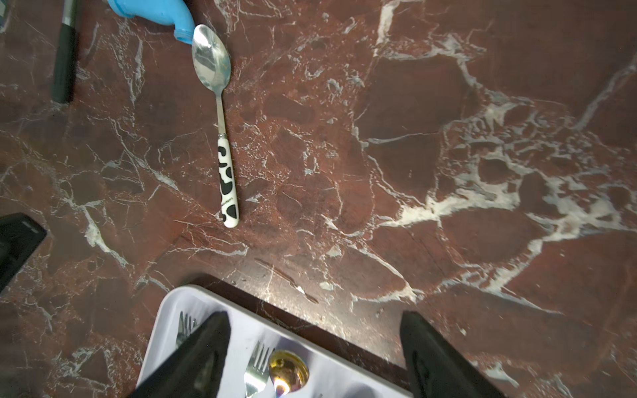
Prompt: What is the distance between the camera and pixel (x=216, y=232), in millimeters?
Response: 232

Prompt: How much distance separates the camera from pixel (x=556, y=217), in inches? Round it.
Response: 7

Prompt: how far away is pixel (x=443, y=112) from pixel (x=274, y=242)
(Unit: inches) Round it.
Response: 7

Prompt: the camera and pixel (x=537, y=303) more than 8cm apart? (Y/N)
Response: Y

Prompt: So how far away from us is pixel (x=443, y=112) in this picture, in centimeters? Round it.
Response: 19

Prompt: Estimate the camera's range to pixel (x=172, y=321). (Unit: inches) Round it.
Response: 9

